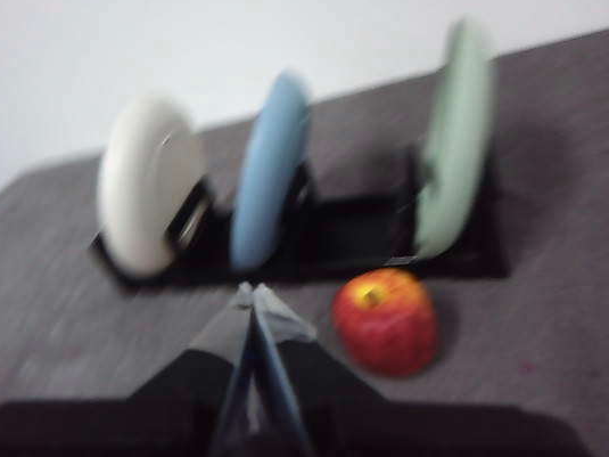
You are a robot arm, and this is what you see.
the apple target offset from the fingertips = right 0.088 metres; down 0.124 metres; forward 0.183 metres
